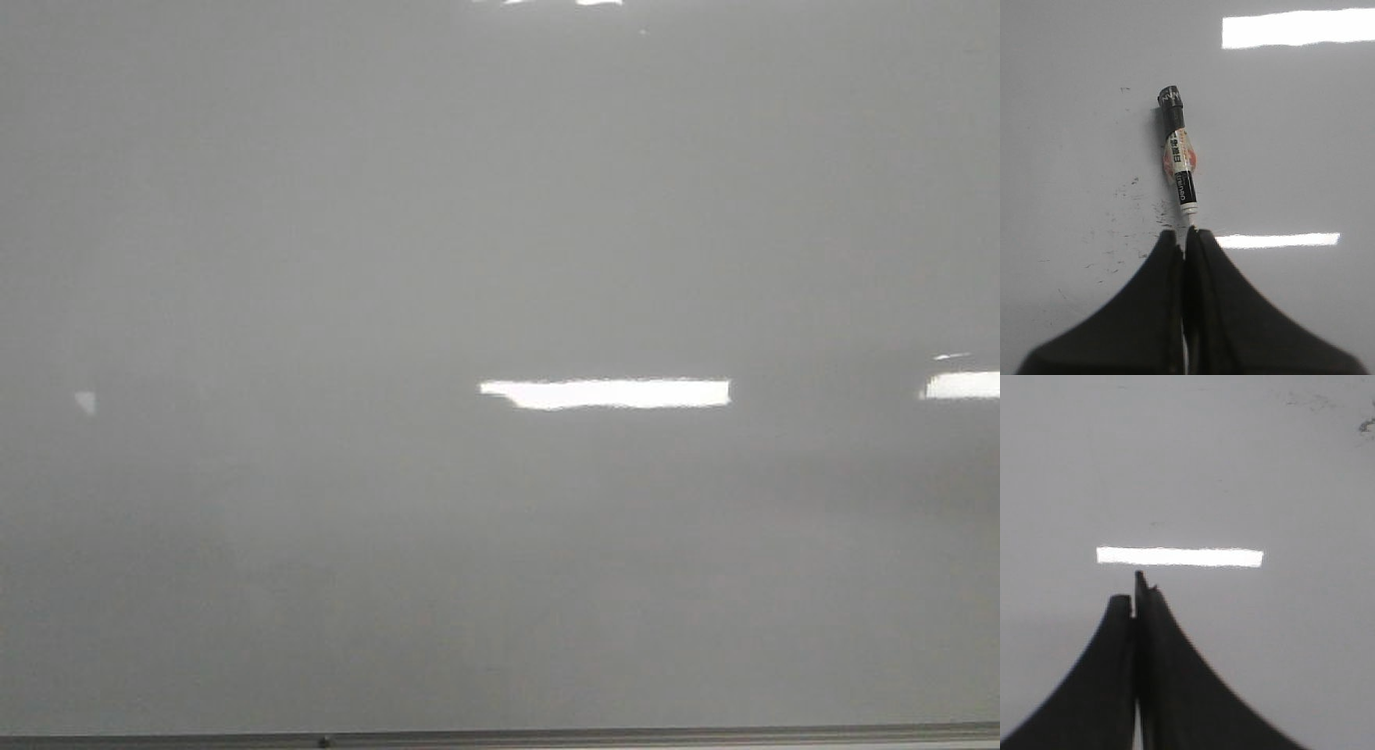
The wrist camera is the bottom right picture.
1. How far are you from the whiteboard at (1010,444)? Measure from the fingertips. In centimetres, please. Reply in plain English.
That's about 25.8 cm.
